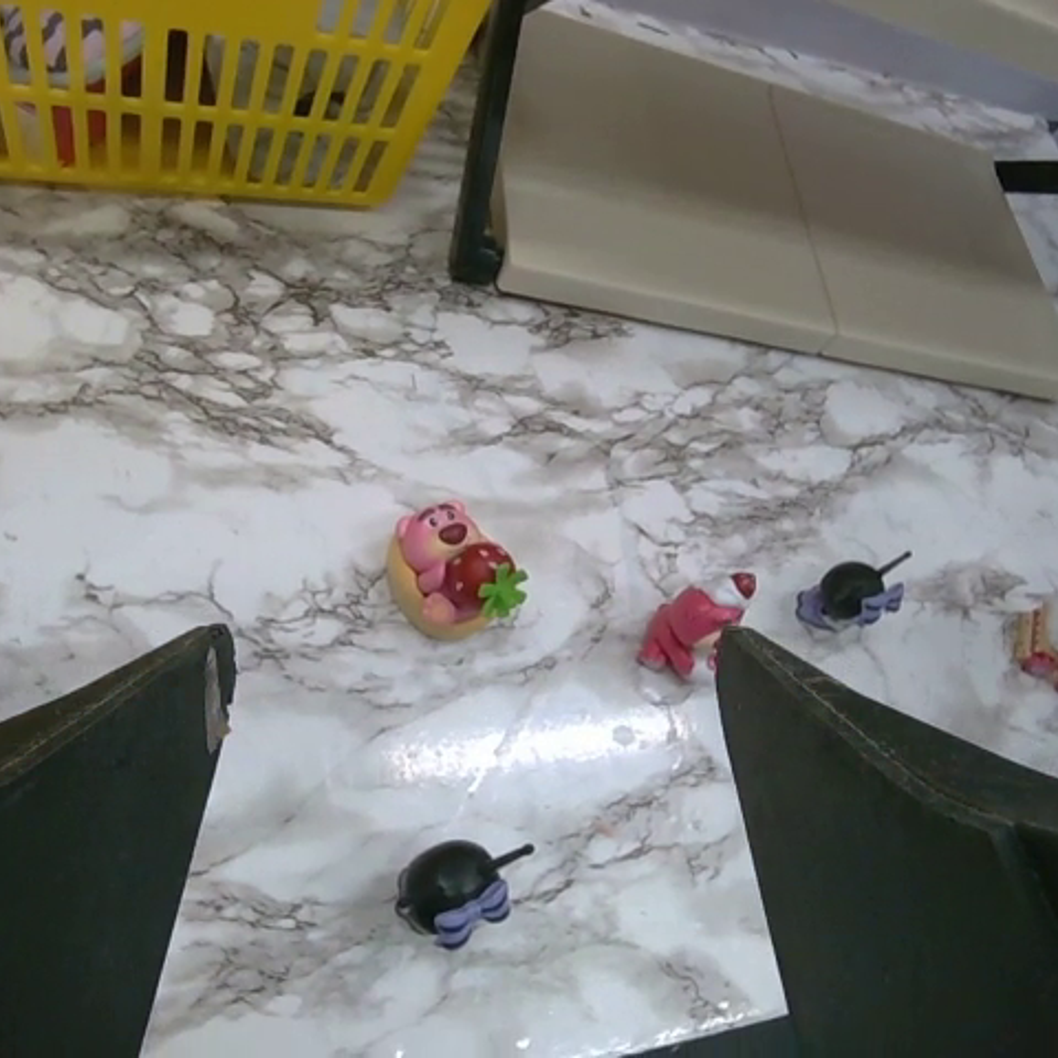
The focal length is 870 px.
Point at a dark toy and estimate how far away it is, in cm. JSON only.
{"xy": [851, 596], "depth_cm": 44.6}
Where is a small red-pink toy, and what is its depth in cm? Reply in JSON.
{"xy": [686, 627], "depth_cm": 40.8}
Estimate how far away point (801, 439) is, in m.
0.548
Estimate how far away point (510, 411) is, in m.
0.478
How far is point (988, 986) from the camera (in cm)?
6.6
